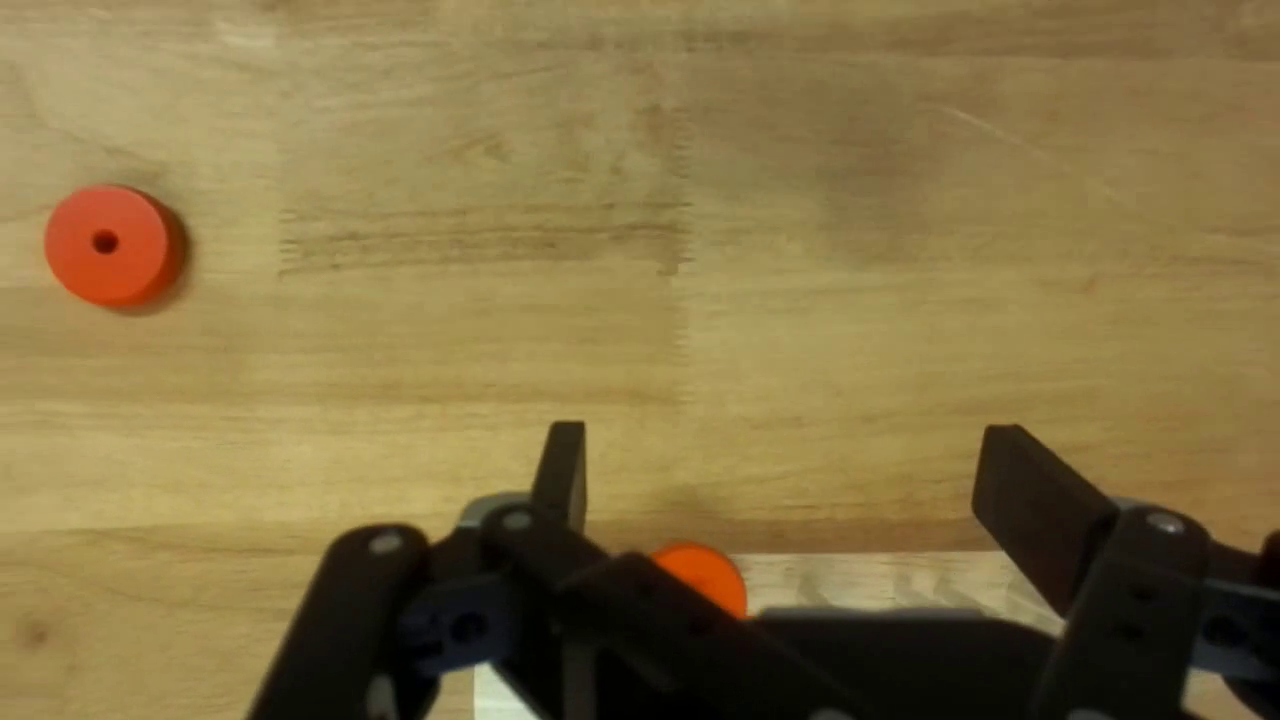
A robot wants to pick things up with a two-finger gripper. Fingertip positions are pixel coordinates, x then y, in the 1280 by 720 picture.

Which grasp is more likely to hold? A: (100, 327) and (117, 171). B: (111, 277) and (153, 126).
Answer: A

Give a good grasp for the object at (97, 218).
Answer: [[95, 339], [152, 160]]

